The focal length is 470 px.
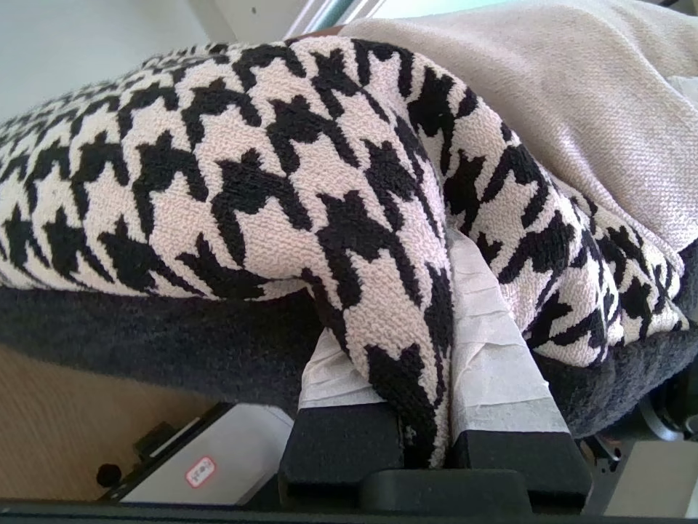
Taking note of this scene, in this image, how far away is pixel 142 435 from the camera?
28.28 inches

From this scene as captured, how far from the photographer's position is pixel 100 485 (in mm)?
664

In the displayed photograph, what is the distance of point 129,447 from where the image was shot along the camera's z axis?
70.2 cm

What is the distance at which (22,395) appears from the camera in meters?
0.656

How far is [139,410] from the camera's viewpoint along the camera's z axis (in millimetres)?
727

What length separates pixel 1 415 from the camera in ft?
2.091
